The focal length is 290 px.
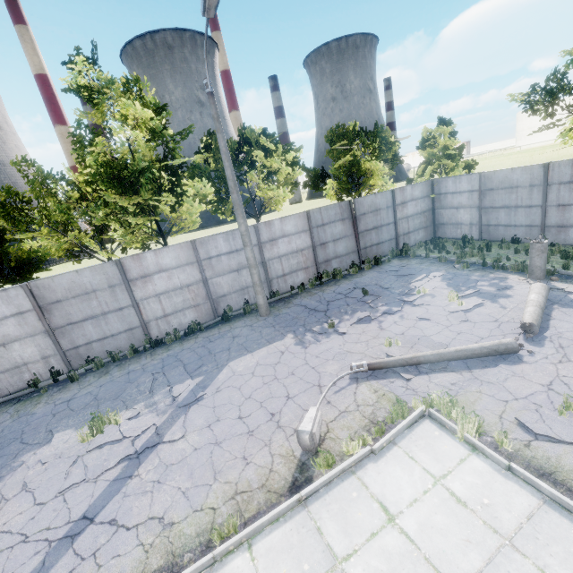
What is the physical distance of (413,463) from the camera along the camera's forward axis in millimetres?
5023

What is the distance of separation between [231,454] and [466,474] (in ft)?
14.1

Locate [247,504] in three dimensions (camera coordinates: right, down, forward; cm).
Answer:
(-67, 375, 493)

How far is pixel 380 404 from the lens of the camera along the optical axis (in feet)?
21.1

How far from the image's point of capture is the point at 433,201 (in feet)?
59.5

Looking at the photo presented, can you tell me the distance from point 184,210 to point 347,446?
1231 cm

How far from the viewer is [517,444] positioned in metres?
4.96

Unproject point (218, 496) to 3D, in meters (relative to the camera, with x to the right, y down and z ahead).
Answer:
(-1.22, 3.79, 5.17)

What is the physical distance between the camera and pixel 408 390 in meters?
6.65

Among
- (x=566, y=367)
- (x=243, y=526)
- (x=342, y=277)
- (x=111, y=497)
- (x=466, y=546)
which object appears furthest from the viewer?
(x=342, y=277)

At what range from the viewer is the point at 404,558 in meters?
3.83

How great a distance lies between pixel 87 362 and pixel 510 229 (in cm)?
2062

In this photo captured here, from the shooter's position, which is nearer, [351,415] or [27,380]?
[351,415]

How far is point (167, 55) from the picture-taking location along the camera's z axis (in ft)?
218

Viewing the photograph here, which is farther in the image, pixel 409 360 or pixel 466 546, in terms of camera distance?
pixel 409 360

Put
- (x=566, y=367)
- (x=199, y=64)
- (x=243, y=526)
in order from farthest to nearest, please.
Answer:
(x=199, y=64) > (x=566, y=367) > (x=243, y=526)

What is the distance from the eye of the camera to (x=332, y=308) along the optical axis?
11.8 m

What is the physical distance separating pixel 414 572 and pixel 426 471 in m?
1.48

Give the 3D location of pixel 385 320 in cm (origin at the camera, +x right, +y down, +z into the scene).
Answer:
(343, 120, 995)

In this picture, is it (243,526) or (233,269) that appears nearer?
(243,526)

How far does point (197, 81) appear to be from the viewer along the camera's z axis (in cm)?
7012

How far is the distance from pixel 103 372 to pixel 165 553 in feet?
26.0

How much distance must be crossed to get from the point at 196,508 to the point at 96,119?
1350 centimetres
